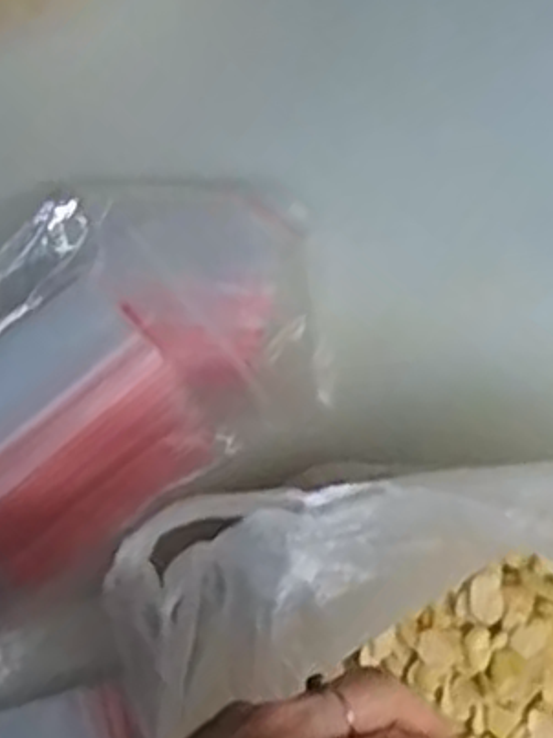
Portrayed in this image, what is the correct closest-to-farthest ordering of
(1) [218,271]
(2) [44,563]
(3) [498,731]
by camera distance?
(3) [498,731] → (2) [44,563] → (1) [218,271]

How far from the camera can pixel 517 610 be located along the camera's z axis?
508 millimetres

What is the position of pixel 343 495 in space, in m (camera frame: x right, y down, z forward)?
(0.027, 0.051, 0.442)

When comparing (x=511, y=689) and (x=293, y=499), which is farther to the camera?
(x=511, y=689)

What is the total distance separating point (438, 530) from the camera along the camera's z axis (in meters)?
0.443

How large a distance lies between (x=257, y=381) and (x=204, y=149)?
9.95 inches

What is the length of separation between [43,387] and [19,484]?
0.057 metres

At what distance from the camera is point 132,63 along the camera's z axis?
2.463 ft

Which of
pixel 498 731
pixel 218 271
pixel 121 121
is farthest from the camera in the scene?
pixel 121 121

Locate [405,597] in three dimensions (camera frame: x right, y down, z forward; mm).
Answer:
(51, 92, 442)

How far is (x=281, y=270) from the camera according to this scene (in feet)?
2.066

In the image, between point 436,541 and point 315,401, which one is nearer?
point 436,541

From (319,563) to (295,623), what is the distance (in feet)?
0.084

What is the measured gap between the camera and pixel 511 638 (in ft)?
1.653

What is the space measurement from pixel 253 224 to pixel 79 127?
17.8cm

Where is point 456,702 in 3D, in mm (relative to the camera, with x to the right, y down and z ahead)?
(80, 150, 498)

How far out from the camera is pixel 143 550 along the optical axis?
1.532 ft

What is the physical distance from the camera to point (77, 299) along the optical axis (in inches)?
24.21

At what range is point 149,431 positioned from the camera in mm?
583

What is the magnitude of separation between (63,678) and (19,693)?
23 mm

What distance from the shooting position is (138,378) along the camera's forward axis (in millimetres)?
593

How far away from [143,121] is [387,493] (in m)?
0.418
